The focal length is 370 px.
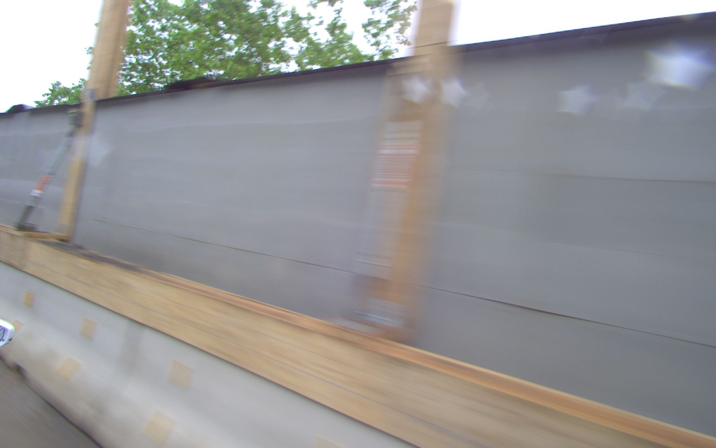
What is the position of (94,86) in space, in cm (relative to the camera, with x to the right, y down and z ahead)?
(-299, -160, 415)

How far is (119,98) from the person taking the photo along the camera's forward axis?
387cm

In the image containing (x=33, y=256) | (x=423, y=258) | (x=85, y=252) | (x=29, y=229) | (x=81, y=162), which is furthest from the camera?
(x=81, y=162)

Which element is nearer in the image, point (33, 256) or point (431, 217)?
point (431, 217)

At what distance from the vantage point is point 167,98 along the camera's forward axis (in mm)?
3417

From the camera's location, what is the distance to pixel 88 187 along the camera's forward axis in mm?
4032

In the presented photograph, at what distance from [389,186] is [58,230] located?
4257 mm

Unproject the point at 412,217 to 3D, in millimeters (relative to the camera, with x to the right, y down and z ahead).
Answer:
(295, -91, 2066)

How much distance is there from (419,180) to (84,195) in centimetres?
391

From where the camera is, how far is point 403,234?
2102 millimetres

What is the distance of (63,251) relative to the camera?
10.7ft

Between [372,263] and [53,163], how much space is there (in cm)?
391

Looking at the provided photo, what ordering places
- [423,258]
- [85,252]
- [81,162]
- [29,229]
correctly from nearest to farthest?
[423,258]
[85,252]
[29,229]
[81,162]

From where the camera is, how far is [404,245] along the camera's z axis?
2.09 metres

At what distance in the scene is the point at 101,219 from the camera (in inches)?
150

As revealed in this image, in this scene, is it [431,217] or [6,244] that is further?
[6,244]

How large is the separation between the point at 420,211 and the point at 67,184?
4.31 meters

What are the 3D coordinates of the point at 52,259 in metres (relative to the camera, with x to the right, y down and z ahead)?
(-2.79, 0.22, 3.34)

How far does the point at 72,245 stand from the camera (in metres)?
3.42

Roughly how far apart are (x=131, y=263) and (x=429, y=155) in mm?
2915

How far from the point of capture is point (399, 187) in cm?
200

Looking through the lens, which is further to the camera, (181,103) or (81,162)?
(81,162)

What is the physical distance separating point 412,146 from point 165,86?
2575 millimetres
